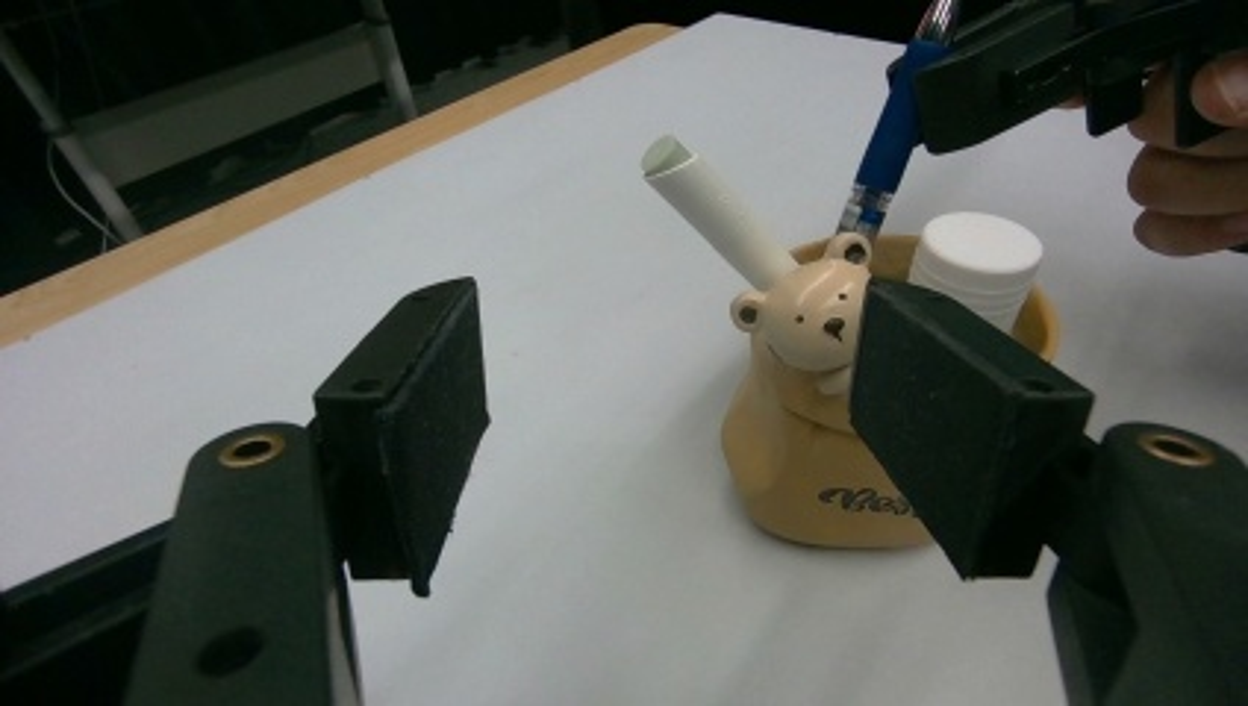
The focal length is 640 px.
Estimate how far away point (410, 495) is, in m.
0.077
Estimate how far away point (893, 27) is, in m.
0.921
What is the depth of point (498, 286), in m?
0.327
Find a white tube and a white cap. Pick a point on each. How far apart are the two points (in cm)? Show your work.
White tube: at (722, 222), depth ≈ 14.8 cm
White cap: at (975, 257), depth ≈ 14.5 cm
Gap in the image plane ≈ 5.8 cm
Depth gap = 14.8 − 14.5 = 0.3 cm
Straight-line distance = √(gap in the image plane² + depth gap²) = √(5.8² + 0.3²) = 5.8 cm
